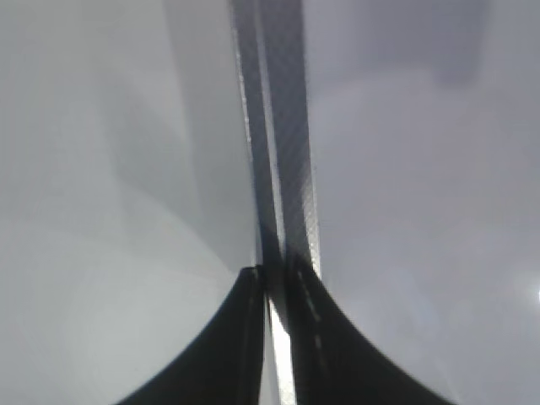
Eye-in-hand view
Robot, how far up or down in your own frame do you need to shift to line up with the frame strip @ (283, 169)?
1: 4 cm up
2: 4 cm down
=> 1: 4 cm up
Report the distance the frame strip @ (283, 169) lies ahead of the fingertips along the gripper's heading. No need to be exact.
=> 1 cm
